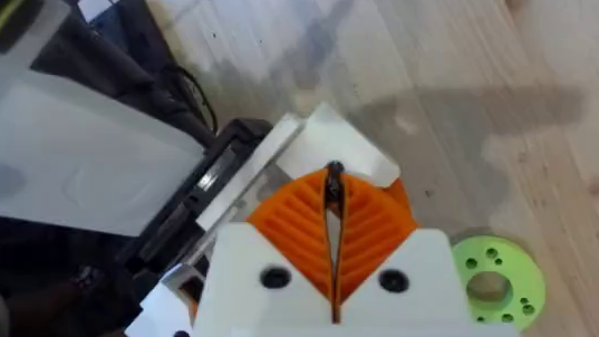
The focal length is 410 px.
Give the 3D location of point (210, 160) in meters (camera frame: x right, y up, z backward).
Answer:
(-0.043, 0.004, -0.200)

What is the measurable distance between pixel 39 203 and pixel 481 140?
31.5 cm

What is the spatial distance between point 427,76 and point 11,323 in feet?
5.604

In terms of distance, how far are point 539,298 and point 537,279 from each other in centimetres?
1.7

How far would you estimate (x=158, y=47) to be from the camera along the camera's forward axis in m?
0.406

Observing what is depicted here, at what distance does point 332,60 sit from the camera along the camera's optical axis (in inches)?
14.55

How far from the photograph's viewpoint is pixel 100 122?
0.526ft

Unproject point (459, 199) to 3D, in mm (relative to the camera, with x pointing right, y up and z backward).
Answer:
(142, -27, -356)

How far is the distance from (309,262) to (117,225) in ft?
0.358

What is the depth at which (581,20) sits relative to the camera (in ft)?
1.008

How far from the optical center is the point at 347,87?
1.210 feet

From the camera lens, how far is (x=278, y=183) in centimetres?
21.2

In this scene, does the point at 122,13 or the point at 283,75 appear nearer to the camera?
the point at 283,75

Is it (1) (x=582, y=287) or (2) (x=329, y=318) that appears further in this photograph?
(1) (x=582, y=287)

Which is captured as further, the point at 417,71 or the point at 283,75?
the point at 283,75

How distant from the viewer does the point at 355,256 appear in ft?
0.435

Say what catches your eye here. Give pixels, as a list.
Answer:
- screw [335,191]

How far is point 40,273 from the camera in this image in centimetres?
172.4
